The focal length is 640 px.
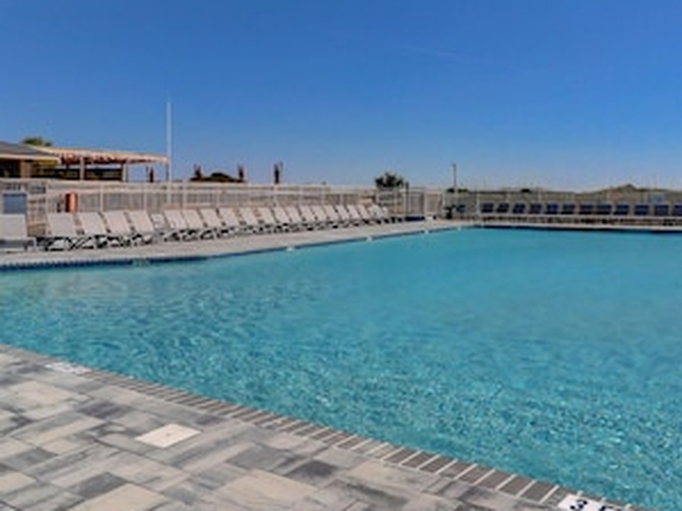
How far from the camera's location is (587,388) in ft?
15.5

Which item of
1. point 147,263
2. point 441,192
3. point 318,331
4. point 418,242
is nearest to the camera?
point 318,331

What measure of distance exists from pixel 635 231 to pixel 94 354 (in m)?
17.2

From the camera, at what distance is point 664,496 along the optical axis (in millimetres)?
3047

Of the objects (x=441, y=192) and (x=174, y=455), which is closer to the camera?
(x=174, y=455)

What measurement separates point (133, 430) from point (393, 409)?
1761 millimetres

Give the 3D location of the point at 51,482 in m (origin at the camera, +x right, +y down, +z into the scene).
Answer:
(-1.11, 0.86, 2.71)

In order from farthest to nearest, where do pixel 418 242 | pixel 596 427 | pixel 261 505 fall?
pixel 418 242
pixel 596 427
pixel 261 505

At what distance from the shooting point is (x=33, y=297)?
28.4 feet

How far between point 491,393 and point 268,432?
2052 millimetres

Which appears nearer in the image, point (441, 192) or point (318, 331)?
point (318, 331)

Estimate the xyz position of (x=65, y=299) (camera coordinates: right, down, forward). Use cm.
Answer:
(-343, 51, 851)

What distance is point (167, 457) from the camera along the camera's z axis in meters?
2.91

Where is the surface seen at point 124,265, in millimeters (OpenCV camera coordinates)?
(-3710, 122, 11595)

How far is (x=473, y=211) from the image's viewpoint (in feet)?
81.3

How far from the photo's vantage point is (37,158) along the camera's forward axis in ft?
69.2

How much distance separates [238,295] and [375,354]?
358 centimetres

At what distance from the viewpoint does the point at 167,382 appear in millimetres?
5155

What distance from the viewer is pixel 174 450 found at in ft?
9.81

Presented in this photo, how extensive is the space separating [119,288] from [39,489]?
23.1ft

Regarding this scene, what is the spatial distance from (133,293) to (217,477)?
6771mm

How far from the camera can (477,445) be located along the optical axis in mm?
3720

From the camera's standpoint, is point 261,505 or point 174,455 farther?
point 174,455
